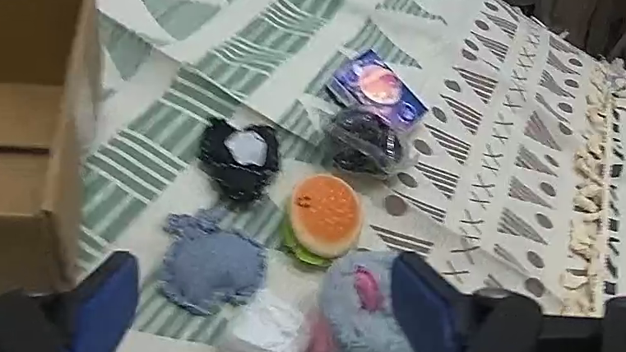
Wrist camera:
Assess: is the smooth squishy burger @ (325,218) too wide for a finger spread of 7 cm? (yes/no)
=> No.
To get to the glossy blue packet @ (376,89) in this view, which way must the black ruffled pouch @ (240,155) slide, left or right?
=> Right.
So to get the crumpled white wad @ (265,338) to the glossy blue packet @ (376,89), are we moving it closer to the camera or farther from the camera?
=> Farther.
